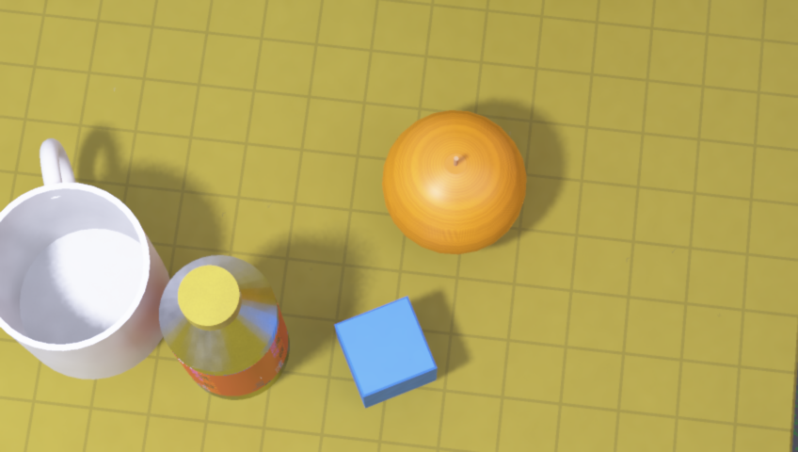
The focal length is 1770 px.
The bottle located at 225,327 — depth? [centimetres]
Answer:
approx. 87.0 centimeters
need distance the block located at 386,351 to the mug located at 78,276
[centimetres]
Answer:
approx. 18.6 centimeters
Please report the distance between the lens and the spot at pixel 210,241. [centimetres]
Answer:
approx. 100.7 centimeters
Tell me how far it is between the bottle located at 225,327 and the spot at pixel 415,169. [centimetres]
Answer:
approx. 14.4 centimeters
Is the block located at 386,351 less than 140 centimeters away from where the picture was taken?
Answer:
yes
